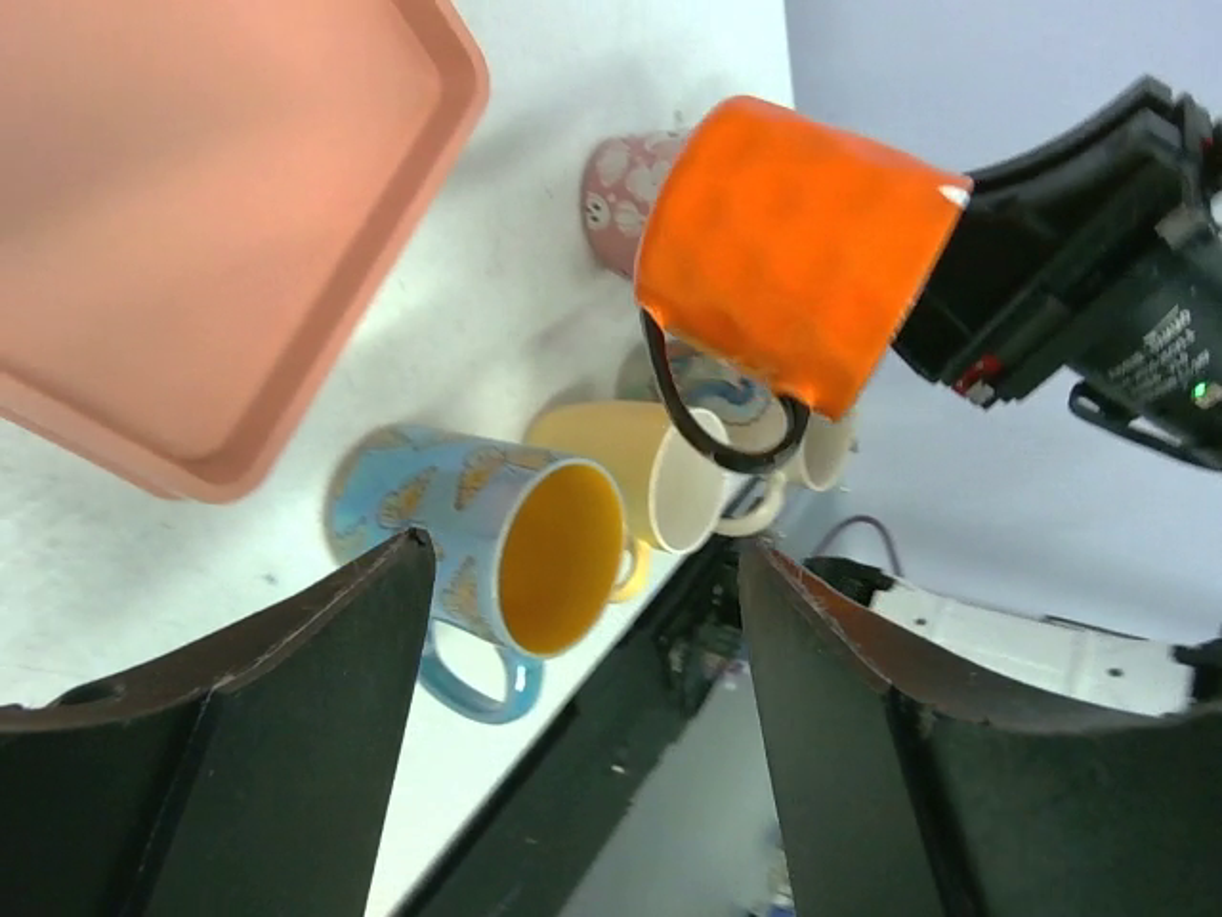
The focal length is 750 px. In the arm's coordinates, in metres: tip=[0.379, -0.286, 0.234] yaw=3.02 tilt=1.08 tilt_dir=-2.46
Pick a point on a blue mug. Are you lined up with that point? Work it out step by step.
Blue mug: at (558, 507)
Spot straight below the gripper: (159, 442)
Offset right in the image ≈ 0.140 m
Offset up in the image ≈ -0.040 m
Image right, in the arm's axes = (cos(yaw), sin(yaw)) = (cos(3.02), sin(3.02)) = (-0.993, 0.121)
Image up, in the arm's axes = (-sin(yaw), cos(yaw)) = (-0.121, -0.993)
Move = offset right × image right + offset up × image up = 0.140 × (-0.993, 0.121) + (-0.040) × (-0.121, -0.993) = (-0.134, 0.057) m
Target = tip + move = (0.379, -0.286) + (-0.134, 0.057) = (0.245, -0.229) m
Length of the move = √((-0.134)² + 0.057²) = 0.146 m
Lined up (within 0.02 m)? 0.146 ≥ 0.02, so no
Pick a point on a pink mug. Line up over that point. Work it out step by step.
Pink mug: at (625, 170)
Spot straight below the gripper: (159, 442)
Offset right in the image ≈ 0.251 m
Offset up in the image ≈ 0.127 m
Image right, in the arm's axes = (cos(yaw), sin(yaw)) = (cos(3.02), sin(3.02)) = (-0.993, 0.121)
Image up, in the arm's axes = (-sin(yaw), cos(yaw)) = (-0.121, -0.993)
Move = offset right × image right + offset up × image up = 0.251 × (-0.993, 0.121) + 0.127 × (-0.121, -0.993) = (-0.265, -0.096) m
Target = tip + move = (0.379, -0.286) + (-0.265, -0.096) = (0.114, -0.382) m
Length of the move = √((-0.265)² + (-0.096)²) = 0.282 m
Already lined up (within 0.02 m)? 0.282 ≥ 0.02, so no
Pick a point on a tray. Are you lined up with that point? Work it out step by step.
Tray: at (222, 167)
Spot straight below the gripper: (159, 442)
Offset right in the image ≈ 0.030 m
Offset up in the image ≈ 0.099 m
Image right, in the arm's axes = (cos(yaw), sin(yaw)) = (cos(3.02), sin(3.02)) = (-0.993, 0.121)
Image up, in the arm's axes = (-sin(yaw), cos(yaw)) = (-0.121, -0.993)
Move = offset right × image right + offset up × image up = 0.030 × (-0.993, 0.121) + 0.099 × (-0.121, -0.993) = (-0.042, -0.095) m
Target = tip + move = (0.379, -0.286) + (-0.042, -0.095) = (0.337, -0.381) m
Length of the move = √((-0.042)² + (-0.095)²) = 0.104 m
Lined up (within 0.02 m)? 0.104 ≥ 0.02, so no
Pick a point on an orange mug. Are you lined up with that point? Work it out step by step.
Orange mug: at (795, 237)
Spot straight below the gripper: (159, 442)
Offset right in the image ≈ 0.101 m
Offset up in the image ≈ 0.069 m
Image right, in the arm's axes = (cos(yaw), sin(yaw)) = (cos(3.02), sin(3.02)) = (-0.993, 0.121)
Image up, in the arm's axes = (-sin(yaw), cos(yaw)) = (-0.121, -0.993)
Move = offset right × image right + offset up × image up = 0.101 × (-0.993, 0.121) + 0.069 × (-0.121, -0.993) = (-0.109, -0.056) m
Target = tip + move = (0.379, -0.286) + (-0.109, -0.056) = (0.270, -0.342) m
Length of the move = √((-0.109)² + (-0.056)²) = 0.123 m
Lined up (within 0.02 m)? 0.123 ≥ 0.02, so no
